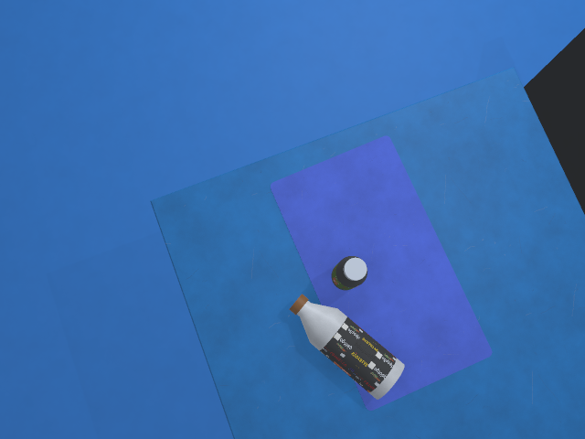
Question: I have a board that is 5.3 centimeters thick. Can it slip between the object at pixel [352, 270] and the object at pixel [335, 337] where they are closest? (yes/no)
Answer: No.

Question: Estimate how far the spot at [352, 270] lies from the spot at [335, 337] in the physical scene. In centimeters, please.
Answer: 11.1

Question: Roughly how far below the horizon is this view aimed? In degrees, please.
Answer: 80

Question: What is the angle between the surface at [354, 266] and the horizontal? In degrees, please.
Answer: 0

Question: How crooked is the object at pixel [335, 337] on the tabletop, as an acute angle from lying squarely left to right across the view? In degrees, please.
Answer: 40

